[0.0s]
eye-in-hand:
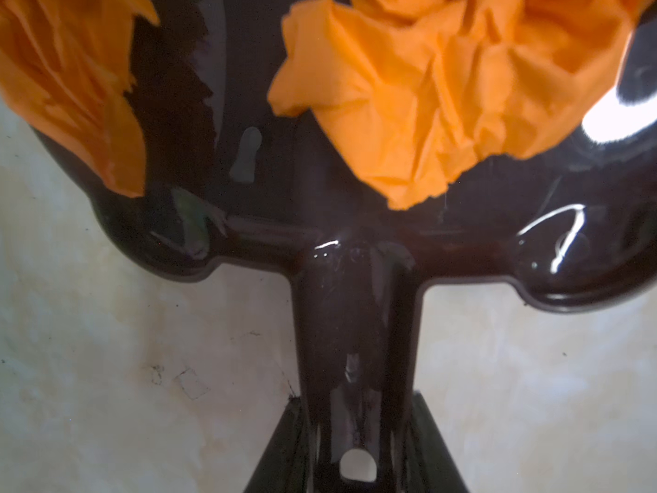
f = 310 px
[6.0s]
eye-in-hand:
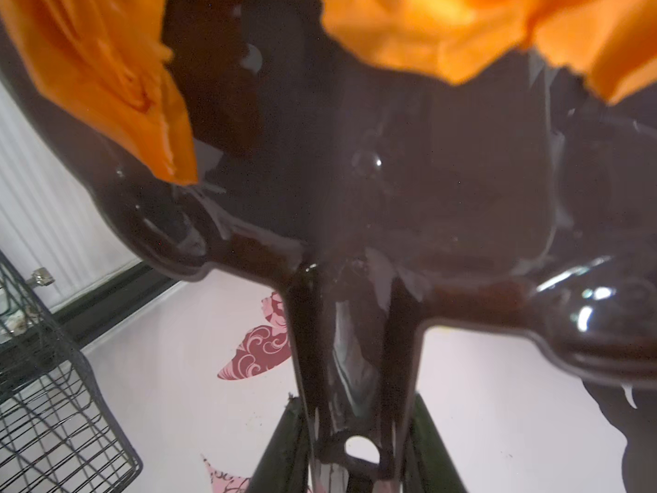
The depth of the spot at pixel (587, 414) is 30cm.
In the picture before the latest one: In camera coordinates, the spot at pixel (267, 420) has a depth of 13cm.
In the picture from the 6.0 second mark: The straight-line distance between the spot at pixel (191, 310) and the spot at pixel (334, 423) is 32cm.
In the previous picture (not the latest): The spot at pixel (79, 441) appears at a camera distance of 16cm.
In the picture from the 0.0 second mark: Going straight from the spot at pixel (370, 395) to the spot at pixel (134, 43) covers 9cm.
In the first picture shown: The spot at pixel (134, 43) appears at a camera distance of 7cm.
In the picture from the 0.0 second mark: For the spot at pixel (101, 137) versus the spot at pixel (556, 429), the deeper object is the spot at pixel (556, 429).
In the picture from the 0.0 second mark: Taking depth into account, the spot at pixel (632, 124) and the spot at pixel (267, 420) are 14cm apart.
